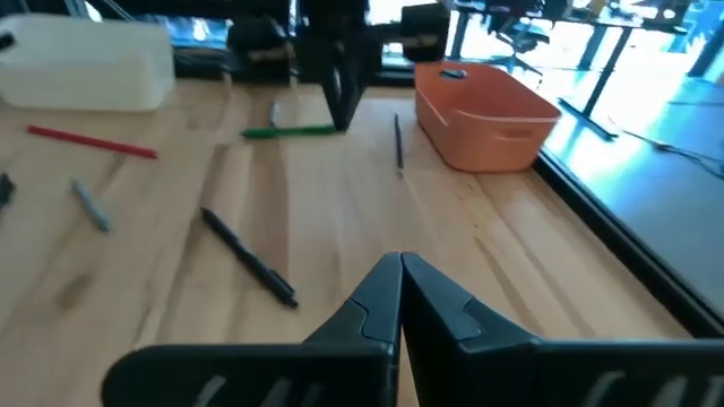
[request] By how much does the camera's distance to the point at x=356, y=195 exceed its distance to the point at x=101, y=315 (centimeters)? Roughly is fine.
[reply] by 14 cm
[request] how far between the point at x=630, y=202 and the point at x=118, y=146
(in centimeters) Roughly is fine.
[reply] It's about 242 cm.
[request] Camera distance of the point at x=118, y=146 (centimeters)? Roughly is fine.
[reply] Somewhere near 41 cm.
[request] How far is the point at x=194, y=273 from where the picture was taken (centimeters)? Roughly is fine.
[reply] I'd say 29 cm.
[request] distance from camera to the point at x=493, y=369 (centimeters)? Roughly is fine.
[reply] Around 5 cm.
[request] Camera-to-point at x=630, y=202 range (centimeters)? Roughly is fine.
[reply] Looks like 206 cm.
